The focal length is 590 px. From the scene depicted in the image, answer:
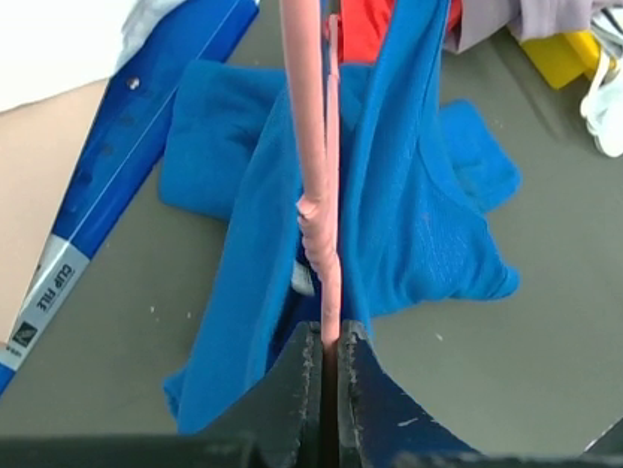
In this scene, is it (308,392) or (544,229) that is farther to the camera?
(544,229)

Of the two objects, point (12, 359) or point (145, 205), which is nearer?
point (12, 359)

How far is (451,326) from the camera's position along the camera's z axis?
398 millimetres

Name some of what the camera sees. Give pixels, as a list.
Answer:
- hanger wire [308, 124]

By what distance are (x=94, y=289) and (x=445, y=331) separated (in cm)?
22.7

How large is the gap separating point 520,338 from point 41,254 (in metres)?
0.32

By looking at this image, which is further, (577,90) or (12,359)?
(577,90)

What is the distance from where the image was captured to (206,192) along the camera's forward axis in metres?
0.36

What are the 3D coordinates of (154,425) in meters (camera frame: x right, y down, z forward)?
(-0.086, 0.105, 0.318)

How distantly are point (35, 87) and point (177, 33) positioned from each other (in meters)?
0.11

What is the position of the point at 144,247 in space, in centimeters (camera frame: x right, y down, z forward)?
(-9.9, 0.8, 34.9)

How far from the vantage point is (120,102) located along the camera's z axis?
0.36 metres

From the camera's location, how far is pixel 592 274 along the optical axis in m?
0.45

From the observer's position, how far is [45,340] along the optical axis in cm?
31.5

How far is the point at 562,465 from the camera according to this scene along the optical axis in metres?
0.03

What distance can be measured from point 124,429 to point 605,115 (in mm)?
443

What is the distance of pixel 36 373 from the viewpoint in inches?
12.12

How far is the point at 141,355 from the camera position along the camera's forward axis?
12.90 inches
